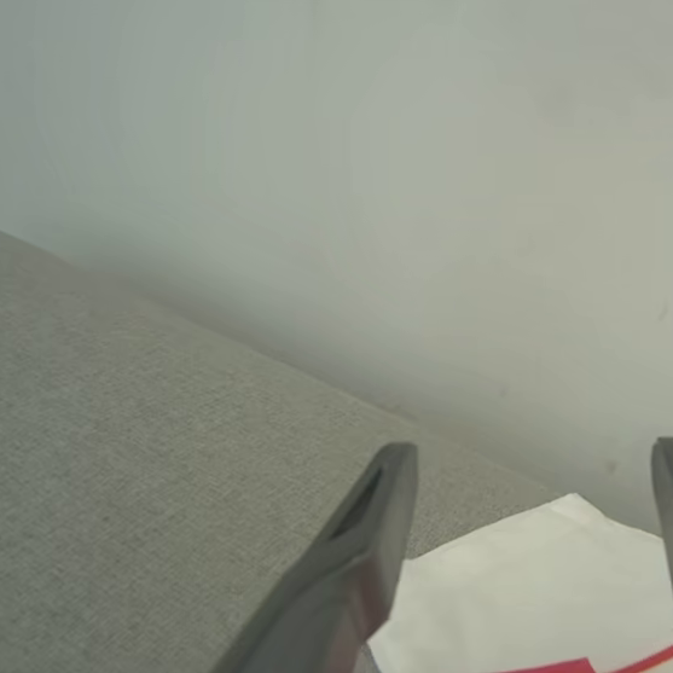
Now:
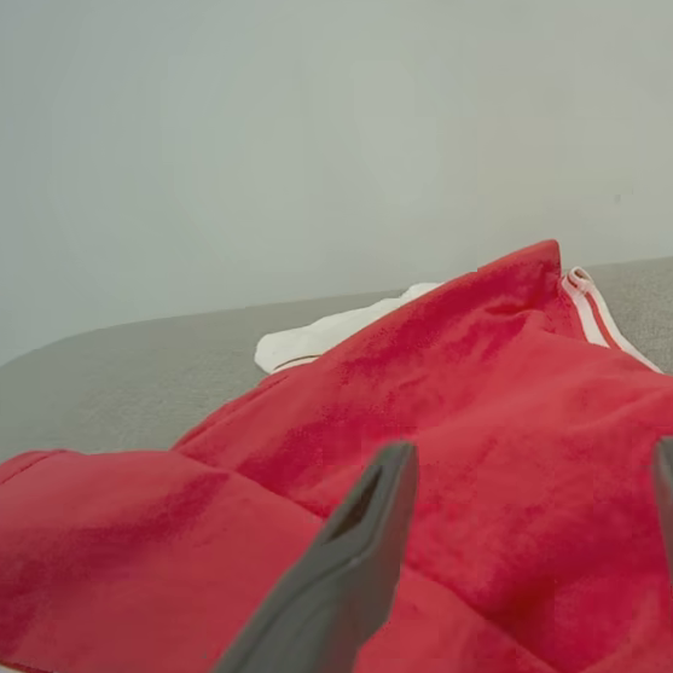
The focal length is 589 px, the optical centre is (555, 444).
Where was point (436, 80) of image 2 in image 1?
[576, 115]
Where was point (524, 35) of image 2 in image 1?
out of view
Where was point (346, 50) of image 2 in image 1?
[461, 2]
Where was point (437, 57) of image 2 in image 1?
[593, 85]
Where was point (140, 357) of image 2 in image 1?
out of view
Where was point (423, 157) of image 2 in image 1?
[509, 205]
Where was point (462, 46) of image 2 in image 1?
[637, 88]
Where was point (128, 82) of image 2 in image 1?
out of view
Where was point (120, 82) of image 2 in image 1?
out of view
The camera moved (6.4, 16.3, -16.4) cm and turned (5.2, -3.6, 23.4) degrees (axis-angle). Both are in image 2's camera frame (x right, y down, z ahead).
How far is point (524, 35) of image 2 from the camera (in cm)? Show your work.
Match in image 1: out of view, so can't triangulate
Depth ≈ 44.4 cm
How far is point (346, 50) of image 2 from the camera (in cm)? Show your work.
Match in image 1: (461, 2)
Lens distortion: too large to triangulate
Depth ≈ 47.8 cm
